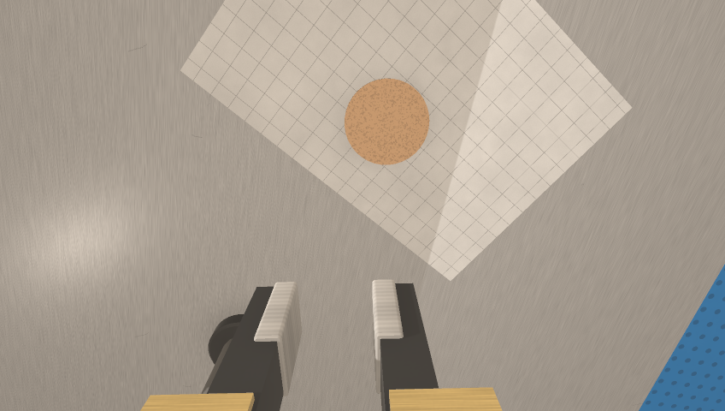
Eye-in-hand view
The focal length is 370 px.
1. The spot at [696, 361] to the coaster near [386, 122], how far?
Options: 1724mm | 798mm
1724mm
2. Could you check if the coaster near [386, 122] is closer to the camera than 300mm?
Options: No | Yes
No
3. Can you tell how far the spot at [331, 390] is from the camera?
Options: 121mm | 254mm | 534mm
534mm
4. Give me the difference in range between the spot at [696, 361] and the spot at [293, 387], the first being farther.
Options: 1626mm | 876mm
876mm
5. is the spot at [533, 327] closer than 1000mm to the camera
Options: No | Yes
Yes
6. Along the viewing direction, how far away is the spot at [576, 98]?
Options: 64mm | 117mm | 216mm | 399mm
399mm
